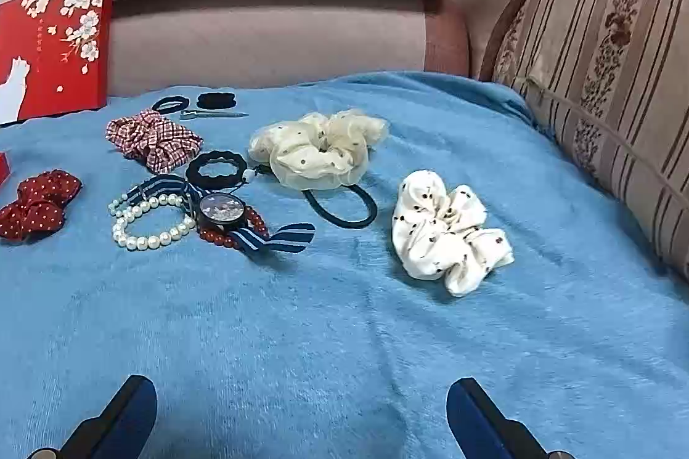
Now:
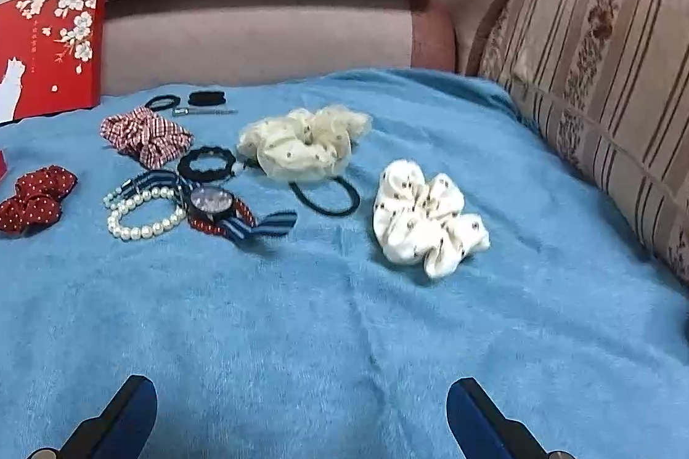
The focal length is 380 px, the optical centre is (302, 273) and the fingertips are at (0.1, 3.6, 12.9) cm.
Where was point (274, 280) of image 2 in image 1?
[289, 295]
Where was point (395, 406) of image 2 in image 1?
[418, 435]
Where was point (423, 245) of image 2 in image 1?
[446, 261]
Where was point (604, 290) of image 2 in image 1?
[623, 305]
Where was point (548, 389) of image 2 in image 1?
[572, 411]
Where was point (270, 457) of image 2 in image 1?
out of view
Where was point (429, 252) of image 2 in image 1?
[452, 268]
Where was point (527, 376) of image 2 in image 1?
[552, 397]
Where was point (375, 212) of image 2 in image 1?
[394, 224]
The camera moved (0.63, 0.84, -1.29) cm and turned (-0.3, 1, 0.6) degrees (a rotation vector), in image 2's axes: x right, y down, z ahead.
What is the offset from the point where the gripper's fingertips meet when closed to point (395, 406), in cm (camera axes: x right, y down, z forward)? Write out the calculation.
Match in image 1: (418, 435)
Lens distortion: too large to triangulate
Depth by eye ≈ 17.8 cm
Right of the camera ≈ 4.7 cm
Down from the camera ≈ 6.7 cm
From the fingertips = (right, down, depth) − fingertips = (4.7, 6.7, 17.8) − (0.1, 3.6, 12.9) = (4.6, 3.1, 4.9) cm
Is that point where the fingertips would close? no
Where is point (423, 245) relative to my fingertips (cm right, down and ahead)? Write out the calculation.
Match in image 1: (446, 261)
Lens distortion: too large to triangulate
Depth by eye ≈ 23.5 cm
Right of the camera ≈ 7.8 cm
Down from the camera ≈ -1.8 cm
From the fingertips = (right, down, depth) − fingertips = (7.8, -1.8, 23.5) − (0.1, 3.6, 12.9) = (7.7, -5.4, 10.6) cm
Is that point where the fingertips would close? no
